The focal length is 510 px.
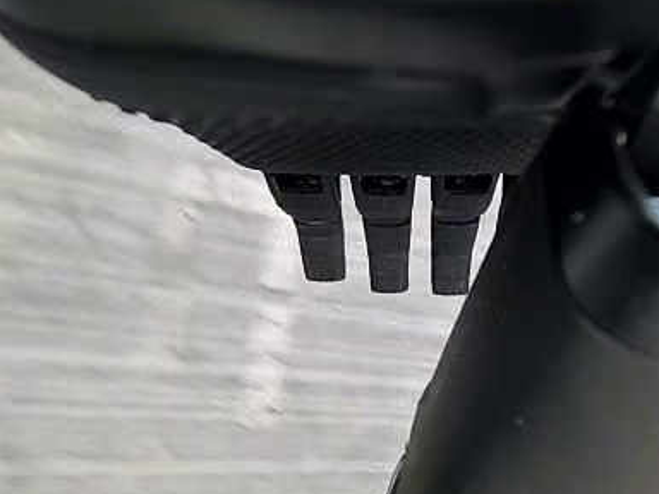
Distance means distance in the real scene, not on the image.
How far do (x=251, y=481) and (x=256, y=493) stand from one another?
0.016 meters

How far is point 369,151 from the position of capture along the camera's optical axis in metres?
0.079

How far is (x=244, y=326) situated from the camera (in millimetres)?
628

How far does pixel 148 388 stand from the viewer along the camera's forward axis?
22.89 inches

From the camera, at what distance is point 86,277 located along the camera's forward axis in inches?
23.14

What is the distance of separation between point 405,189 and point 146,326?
52.7 centimetres

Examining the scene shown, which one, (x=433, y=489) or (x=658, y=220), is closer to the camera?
(x=658, y=220)

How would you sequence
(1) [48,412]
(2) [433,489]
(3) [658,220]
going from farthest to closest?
1. (1) [48,412]
2. (2) [433,489]
3. (3) [658,220]

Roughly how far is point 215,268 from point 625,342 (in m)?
0.609

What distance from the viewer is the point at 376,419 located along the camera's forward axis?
2.155 feet

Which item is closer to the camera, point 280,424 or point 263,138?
point 263,138

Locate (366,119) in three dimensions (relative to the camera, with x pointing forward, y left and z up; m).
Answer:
(0.057, -0.004, 0.014)

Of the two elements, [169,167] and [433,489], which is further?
[169,167]

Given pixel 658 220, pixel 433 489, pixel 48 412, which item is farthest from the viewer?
pixel 48 412

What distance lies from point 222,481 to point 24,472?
0.185m

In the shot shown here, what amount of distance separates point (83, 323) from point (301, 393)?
0.799ft

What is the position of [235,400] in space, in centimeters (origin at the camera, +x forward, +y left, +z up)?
(60.7, 10.9, -18.0)

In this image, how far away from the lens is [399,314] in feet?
2.299

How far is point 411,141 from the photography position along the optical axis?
0.074 metres

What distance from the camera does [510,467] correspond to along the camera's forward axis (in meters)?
0.055

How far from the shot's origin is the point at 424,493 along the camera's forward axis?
0.066m

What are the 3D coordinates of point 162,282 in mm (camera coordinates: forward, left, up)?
(609, 182, -42)

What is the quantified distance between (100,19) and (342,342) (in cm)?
63.2
